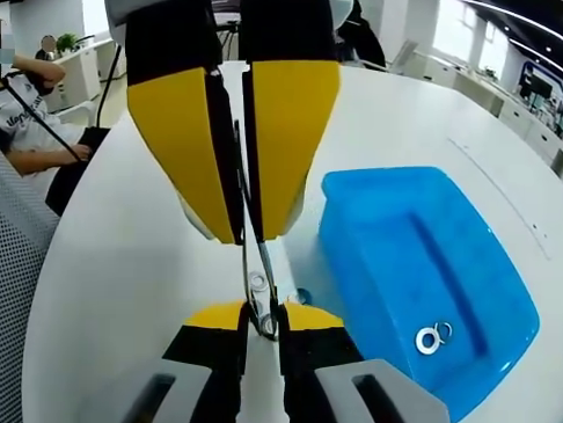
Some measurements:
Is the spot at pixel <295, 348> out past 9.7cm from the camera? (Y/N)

N

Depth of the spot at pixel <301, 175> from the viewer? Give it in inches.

~2.4in

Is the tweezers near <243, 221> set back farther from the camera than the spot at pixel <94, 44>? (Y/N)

N

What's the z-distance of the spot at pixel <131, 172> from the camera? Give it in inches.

~8.8in

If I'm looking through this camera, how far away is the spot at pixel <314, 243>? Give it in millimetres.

~186mm

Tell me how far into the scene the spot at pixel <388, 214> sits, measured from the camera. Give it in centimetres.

~20.4cm

